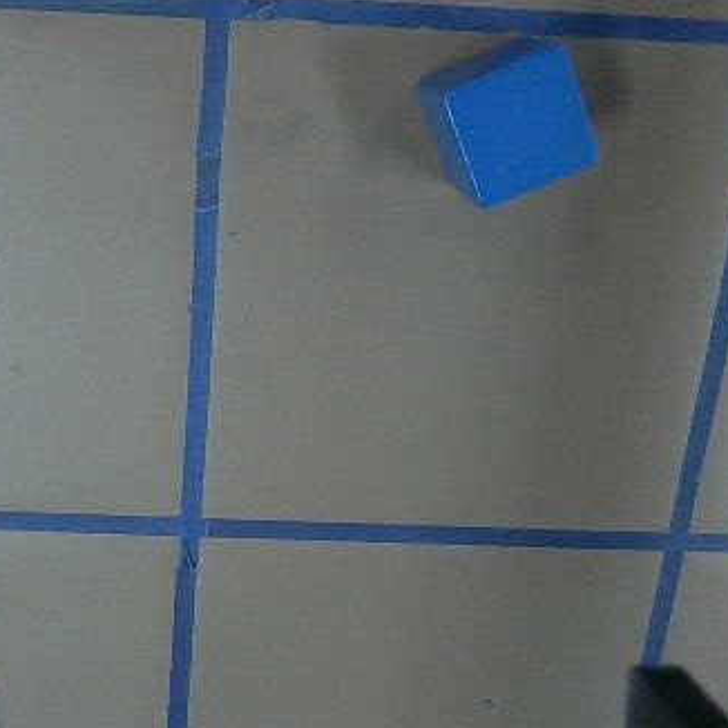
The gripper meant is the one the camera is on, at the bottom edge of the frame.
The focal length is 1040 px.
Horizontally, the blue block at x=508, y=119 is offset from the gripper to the right.
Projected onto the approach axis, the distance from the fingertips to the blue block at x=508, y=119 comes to 24.3 cm.
